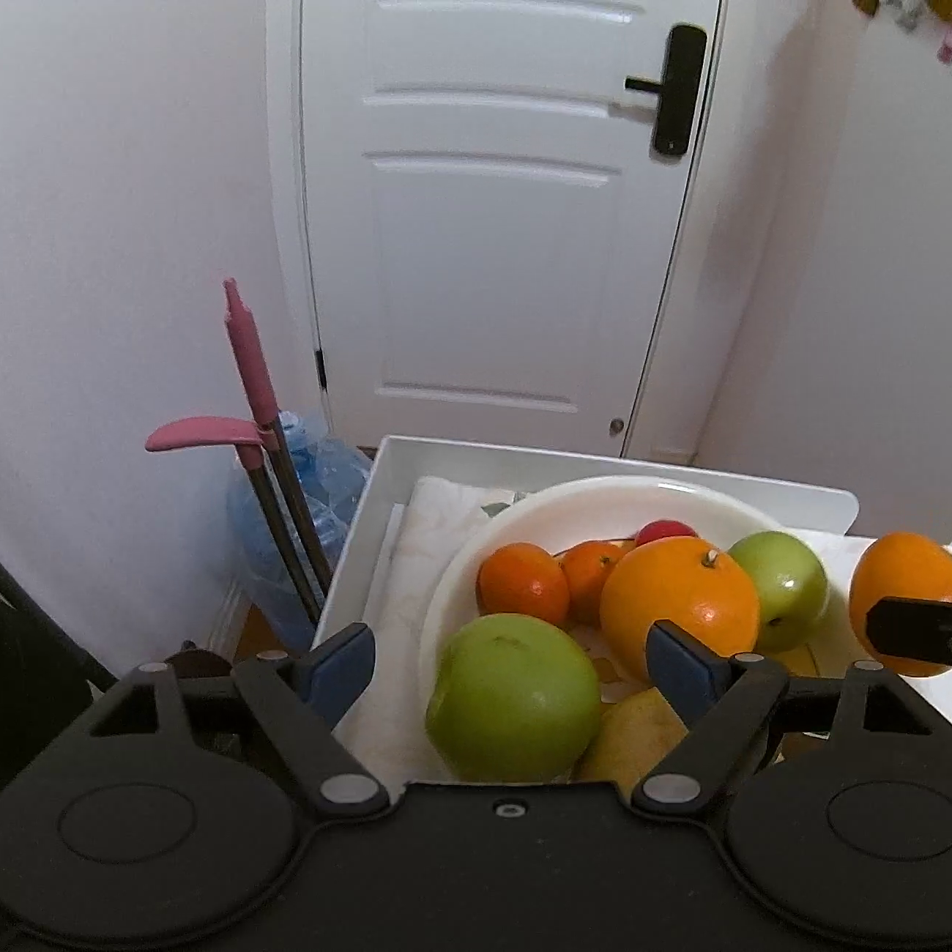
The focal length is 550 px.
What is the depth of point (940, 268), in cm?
45.4
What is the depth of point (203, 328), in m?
0.79
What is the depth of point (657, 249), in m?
0.98
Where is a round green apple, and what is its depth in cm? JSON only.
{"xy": [512, 712], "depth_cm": 13.5}
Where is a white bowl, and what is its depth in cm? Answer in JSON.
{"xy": [605, 507], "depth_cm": 25.9}
